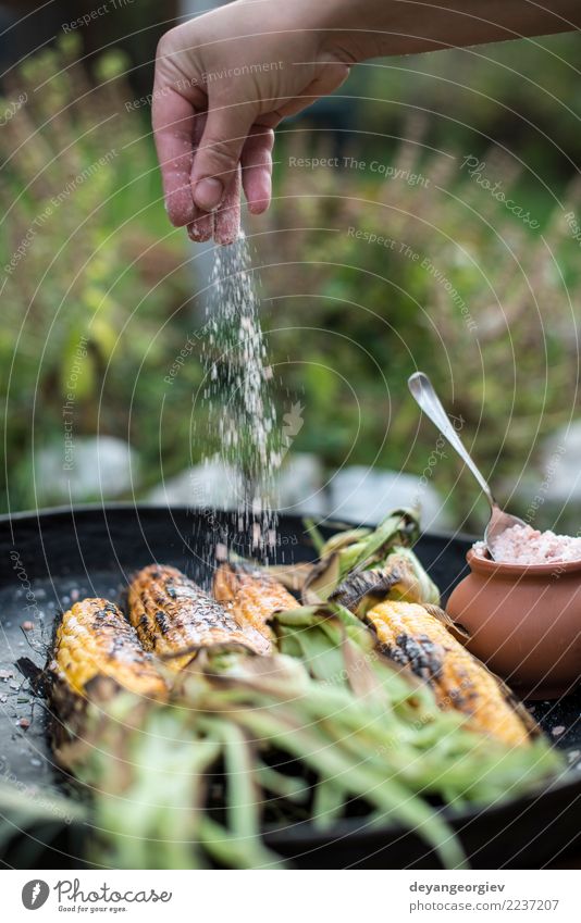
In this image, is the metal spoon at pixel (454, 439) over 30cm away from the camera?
yes
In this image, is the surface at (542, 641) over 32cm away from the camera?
yes
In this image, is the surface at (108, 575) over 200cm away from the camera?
no
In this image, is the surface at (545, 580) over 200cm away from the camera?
no
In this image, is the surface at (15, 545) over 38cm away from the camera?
yes
